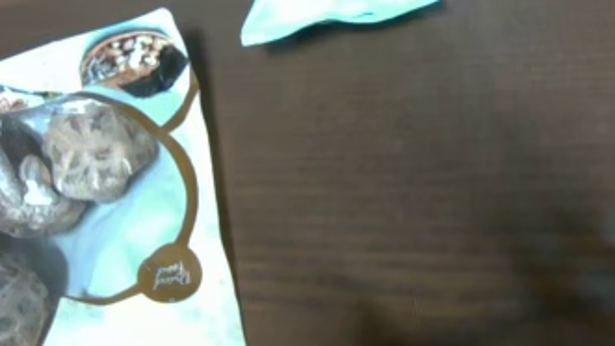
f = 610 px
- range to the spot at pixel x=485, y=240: 8.3 inches
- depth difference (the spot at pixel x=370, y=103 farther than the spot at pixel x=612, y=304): 2.8 inches
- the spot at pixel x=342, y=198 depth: 9.4 inches
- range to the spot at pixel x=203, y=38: 12.1 inches
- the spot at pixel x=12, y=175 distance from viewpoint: 9.6 inches
